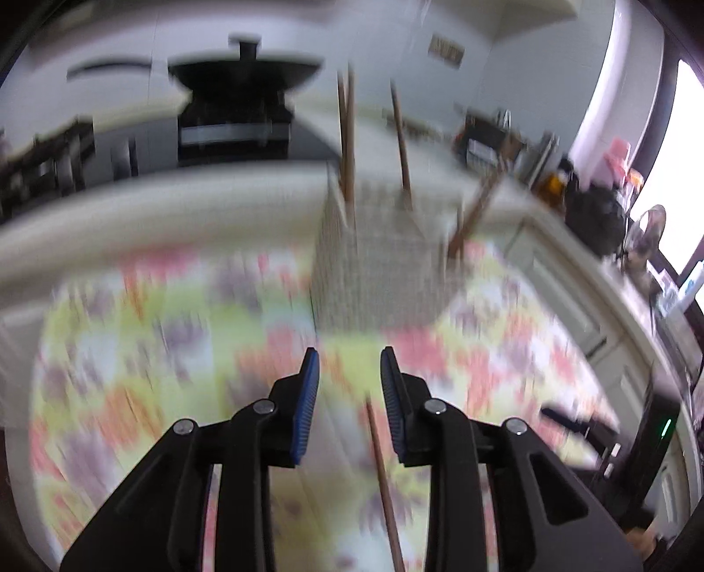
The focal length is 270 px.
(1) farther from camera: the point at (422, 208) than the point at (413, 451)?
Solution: Yes
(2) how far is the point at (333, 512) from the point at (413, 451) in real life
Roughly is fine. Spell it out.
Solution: Seven inches
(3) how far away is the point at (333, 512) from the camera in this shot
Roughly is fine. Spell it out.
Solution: Six inches
